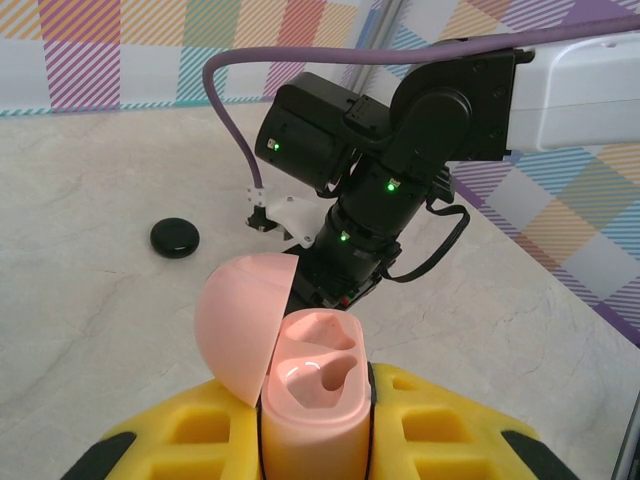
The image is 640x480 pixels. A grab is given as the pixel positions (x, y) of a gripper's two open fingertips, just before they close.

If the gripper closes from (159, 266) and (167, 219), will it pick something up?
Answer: Yes

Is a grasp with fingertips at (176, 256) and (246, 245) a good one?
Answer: No

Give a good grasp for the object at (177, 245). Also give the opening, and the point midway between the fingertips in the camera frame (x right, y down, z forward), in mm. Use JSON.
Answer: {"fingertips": [[140, 238], [208, 247]], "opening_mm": 69, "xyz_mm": [-147, 2, 414]}

